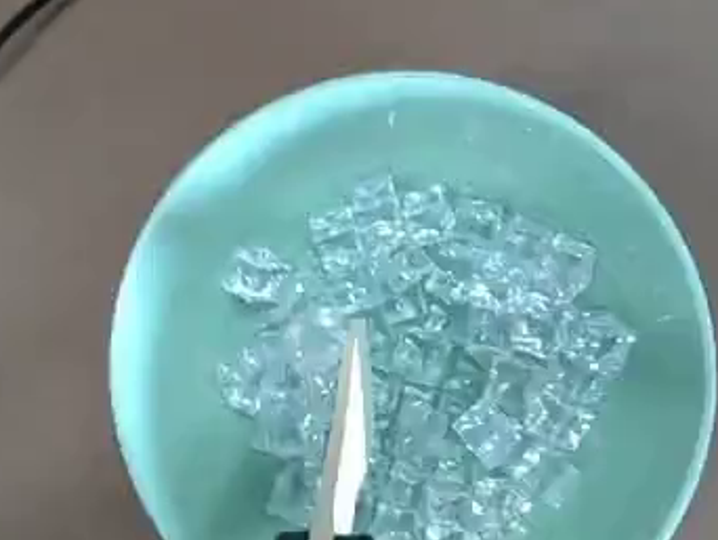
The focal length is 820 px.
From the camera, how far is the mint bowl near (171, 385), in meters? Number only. 0.298
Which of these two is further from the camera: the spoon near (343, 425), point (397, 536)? point (397, 536)
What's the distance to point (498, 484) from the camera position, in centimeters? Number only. 31.3
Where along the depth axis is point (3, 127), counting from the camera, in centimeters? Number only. 37.9
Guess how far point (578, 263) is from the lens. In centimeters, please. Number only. 30.9
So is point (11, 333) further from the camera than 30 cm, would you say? yes
